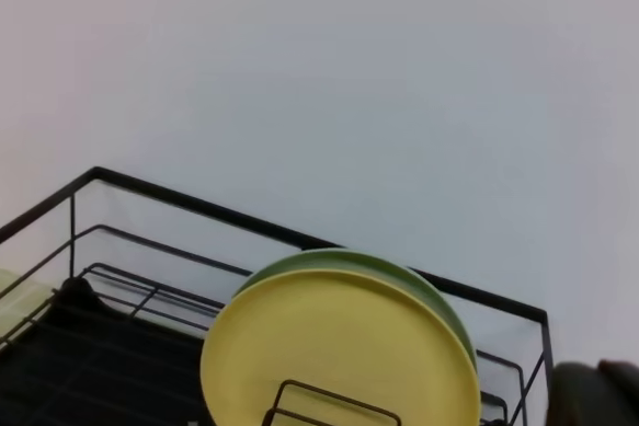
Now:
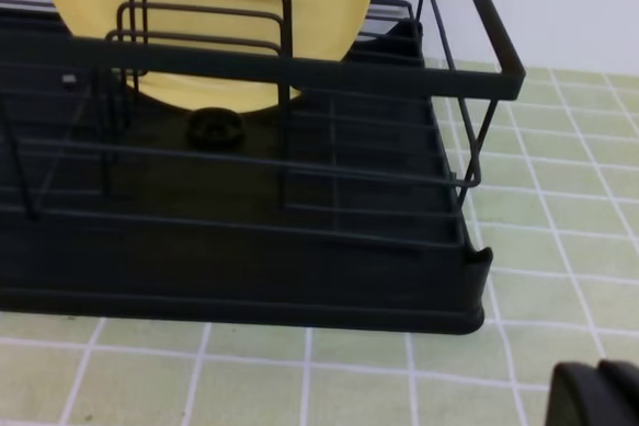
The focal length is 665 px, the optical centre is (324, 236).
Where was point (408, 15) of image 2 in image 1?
[502, 417]
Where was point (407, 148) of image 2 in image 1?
out of view
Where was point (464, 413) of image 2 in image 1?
out of view
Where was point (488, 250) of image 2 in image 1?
out of view
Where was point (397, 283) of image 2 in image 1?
out of view
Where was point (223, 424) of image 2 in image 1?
out of view
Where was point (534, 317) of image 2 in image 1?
out of view
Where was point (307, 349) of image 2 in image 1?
out of view
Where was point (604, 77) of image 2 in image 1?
out of view
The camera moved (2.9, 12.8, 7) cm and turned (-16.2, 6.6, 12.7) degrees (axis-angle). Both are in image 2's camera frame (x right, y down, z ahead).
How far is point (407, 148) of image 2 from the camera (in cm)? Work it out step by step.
In image 1: out of view, so can't triangulate
Depth by eye ~ 41.5 cm
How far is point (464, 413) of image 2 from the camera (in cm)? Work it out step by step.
In image 1: out of view, so can't triangulate
Depth by eye ~ 29.0 cm
